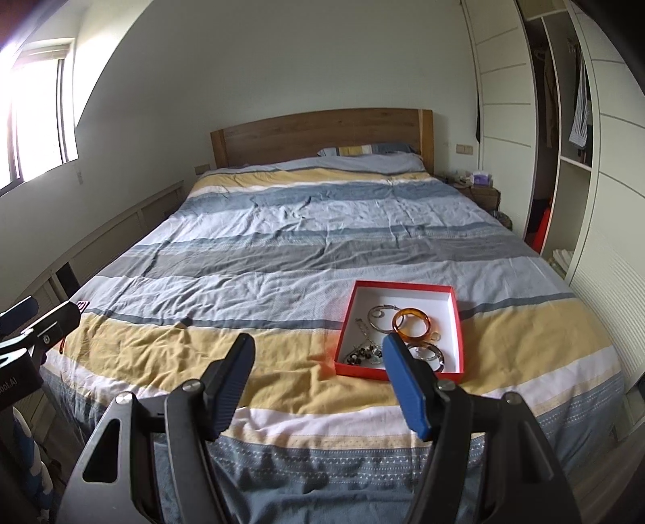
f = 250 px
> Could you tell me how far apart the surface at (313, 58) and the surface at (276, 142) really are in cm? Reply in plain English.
Around 80.8 centimeters, point to point.
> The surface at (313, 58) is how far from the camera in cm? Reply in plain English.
I'd estimate 142.2 centimeters.
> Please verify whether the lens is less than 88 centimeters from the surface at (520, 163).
No.
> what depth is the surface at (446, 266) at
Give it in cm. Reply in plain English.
56.6 centimeters from the camera.
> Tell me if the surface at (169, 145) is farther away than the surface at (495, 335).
Yes.
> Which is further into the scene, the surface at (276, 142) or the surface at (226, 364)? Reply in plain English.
Probably the surface at (276, 142).
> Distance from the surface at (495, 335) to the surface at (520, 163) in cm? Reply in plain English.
Close to 155.4 centimeters.
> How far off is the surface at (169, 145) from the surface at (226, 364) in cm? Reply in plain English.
That's roughly 247.4 centimeters.
